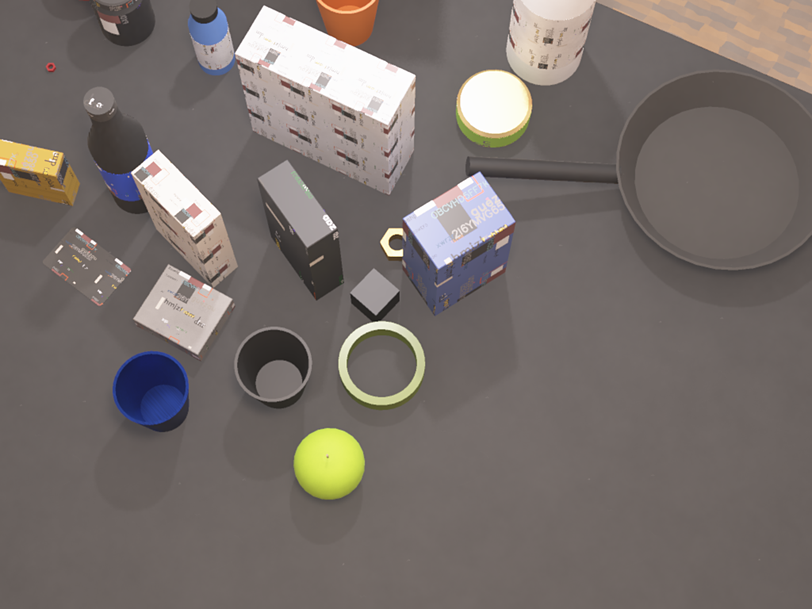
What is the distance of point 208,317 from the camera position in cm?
158.0

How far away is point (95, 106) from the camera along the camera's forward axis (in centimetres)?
143.3

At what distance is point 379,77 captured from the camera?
4.873 feet

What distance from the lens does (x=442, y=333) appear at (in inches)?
63.18

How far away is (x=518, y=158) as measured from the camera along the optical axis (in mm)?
1602

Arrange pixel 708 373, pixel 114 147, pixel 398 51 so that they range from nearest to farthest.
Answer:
pixel 114 147, pixel 708 373, pixel 398 51

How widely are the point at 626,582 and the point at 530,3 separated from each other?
614 millimetres

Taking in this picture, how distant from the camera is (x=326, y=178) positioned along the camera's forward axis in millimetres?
1659

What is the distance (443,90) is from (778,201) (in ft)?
1.315

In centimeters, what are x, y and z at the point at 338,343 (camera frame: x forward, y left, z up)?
(160.1, 7.4, -4.3)

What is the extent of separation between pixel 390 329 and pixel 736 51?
109.2cm

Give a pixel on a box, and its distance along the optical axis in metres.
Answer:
[327,100], 1.487 metres

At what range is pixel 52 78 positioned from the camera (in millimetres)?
1696

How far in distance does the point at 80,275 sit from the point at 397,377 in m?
0.371

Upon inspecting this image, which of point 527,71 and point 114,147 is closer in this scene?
point 114,147

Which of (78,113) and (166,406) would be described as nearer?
(166,406)

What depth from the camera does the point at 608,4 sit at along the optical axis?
2.432 metres

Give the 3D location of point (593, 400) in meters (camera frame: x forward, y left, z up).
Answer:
(1.582, -0.203, -0.104)

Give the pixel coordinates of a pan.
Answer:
(704, 169)
